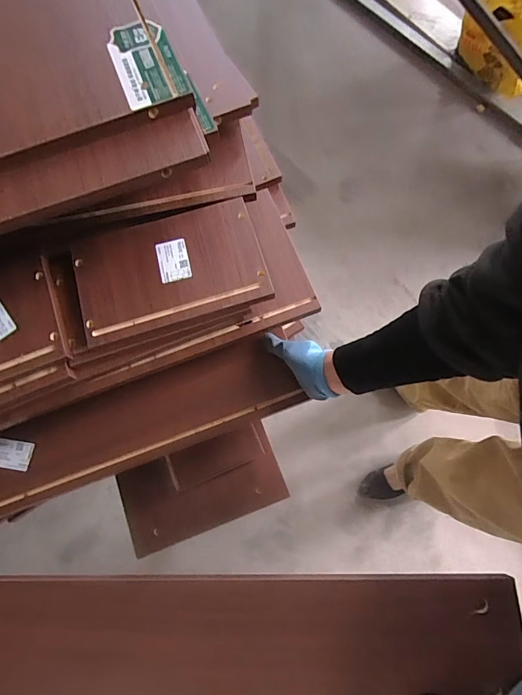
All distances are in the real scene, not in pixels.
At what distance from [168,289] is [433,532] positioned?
112.8 cm

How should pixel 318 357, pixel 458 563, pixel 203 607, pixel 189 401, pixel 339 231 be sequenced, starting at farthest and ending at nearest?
pixel 339 231
pixel 458 563
pixel 189 401
pixel 318 357
pixel 203 607

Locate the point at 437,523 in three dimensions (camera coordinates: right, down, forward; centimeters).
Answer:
(54.7, 54.6, 117.0)

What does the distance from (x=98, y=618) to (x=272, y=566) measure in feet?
3.043

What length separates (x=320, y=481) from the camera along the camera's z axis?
4.009ft

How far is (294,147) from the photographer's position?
1.632 m

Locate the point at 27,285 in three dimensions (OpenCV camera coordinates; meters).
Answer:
(-0.315, -0.084, 0.530)

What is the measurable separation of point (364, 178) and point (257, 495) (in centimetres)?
136.9

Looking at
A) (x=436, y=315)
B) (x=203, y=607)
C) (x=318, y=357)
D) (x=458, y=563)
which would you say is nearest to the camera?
(x=203, y=607)

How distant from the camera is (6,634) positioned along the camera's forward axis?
0.340 meters

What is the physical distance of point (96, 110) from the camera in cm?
44.5

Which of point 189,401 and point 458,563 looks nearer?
point 189,401

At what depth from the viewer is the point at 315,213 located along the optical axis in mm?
1486

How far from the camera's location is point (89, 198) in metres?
0.439

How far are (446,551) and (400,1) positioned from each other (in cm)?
240.3

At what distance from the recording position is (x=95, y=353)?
1.681 feet

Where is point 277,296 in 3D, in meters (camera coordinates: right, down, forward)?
(0.024, -0.073, 0.559)

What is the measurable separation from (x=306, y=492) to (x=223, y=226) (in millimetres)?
942

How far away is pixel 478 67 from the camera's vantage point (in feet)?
5.475

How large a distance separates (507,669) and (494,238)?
1526 millimetres

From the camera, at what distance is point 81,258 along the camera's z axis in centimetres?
53.6

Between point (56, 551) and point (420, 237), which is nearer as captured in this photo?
point (56, 551)
